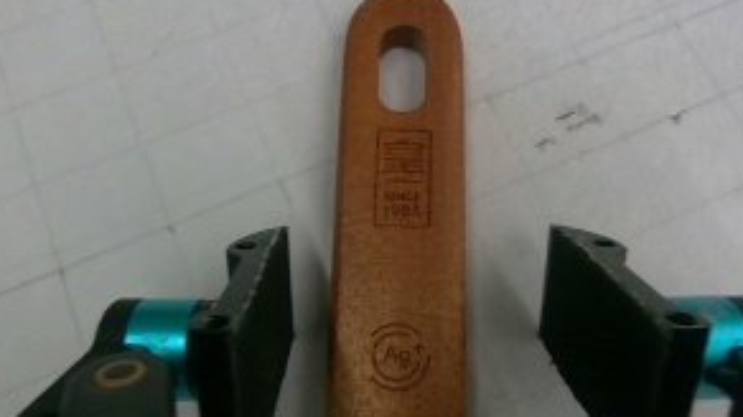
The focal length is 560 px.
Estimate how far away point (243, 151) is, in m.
0.12
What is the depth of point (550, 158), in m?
0.11
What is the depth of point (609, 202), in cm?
11.0
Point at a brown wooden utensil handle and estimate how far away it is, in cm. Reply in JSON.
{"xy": [400, 199], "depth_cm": 10.2}
